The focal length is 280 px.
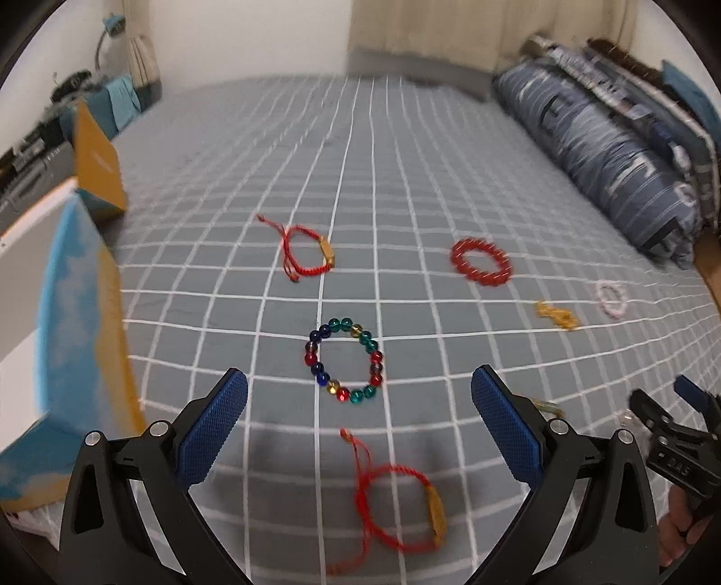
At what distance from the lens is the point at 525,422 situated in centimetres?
6.6

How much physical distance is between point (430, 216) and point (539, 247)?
0.17 meters

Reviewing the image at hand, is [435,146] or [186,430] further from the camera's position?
[435,146]

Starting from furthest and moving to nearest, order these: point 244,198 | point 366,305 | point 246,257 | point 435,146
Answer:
1. point 435,146
2. point 244,198
3. point 246,257
4. point 366,305

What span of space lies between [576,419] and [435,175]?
0.42m

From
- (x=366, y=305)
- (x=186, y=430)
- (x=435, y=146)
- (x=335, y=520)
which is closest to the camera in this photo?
(x=186, y=430)

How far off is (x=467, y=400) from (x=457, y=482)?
0.07 meters

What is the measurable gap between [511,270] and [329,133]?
47.6 centimetres

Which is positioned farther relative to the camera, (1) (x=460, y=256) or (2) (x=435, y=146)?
(2) (x=435, y=146)

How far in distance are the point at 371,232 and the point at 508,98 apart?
3.122 feet

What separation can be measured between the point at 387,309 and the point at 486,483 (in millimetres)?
167

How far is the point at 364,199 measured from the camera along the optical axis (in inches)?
14.13

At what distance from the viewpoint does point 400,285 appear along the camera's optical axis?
10.15 inches

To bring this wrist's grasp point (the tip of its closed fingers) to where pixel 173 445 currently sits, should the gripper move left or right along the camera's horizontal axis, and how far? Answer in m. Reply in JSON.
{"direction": "left", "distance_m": 0.053}

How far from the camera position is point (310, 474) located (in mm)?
152

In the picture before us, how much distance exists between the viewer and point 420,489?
149 mm

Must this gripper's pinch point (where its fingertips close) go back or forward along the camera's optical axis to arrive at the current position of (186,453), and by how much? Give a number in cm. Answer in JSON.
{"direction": "back", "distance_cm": 7.4}

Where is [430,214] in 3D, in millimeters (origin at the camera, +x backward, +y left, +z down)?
(-347, -95, -106)

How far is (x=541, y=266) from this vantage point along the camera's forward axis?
30.0 cm

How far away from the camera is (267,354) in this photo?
8.03 inches

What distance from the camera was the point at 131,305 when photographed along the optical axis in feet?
0.71

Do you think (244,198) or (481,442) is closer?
(481,442)

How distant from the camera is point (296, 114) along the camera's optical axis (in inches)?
24.73

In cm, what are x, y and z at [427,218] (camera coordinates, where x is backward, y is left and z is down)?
(-34.1, -8.9, -10.0)

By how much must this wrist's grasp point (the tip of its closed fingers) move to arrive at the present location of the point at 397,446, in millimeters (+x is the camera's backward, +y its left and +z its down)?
(-38, -27, 69)

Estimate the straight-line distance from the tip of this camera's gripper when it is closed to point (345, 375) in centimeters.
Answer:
7.4

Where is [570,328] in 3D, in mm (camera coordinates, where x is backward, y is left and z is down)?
(-239, -234, 37)
